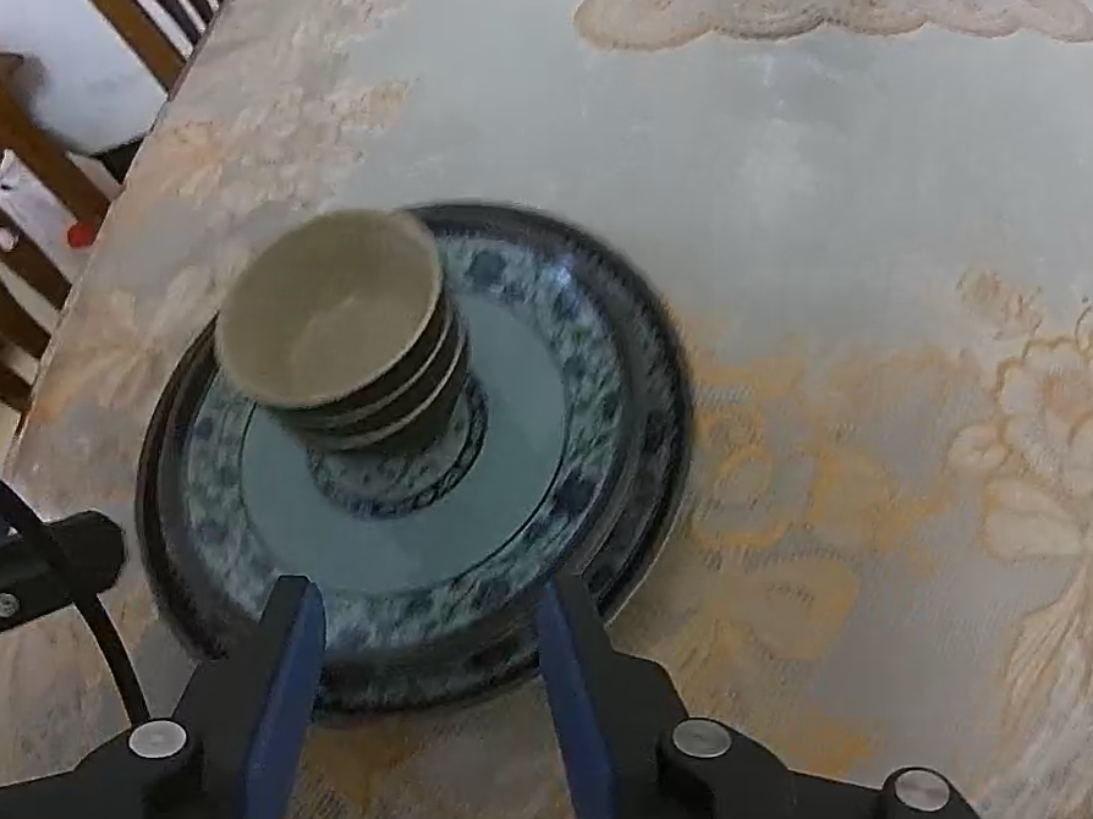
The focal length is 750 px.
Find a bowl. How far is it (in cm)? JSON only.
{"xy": [335, 314], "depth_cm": 19.9}
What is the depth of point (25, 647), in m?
0.24
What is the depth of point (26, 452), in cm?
29.3
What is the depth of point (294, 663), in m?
0.09
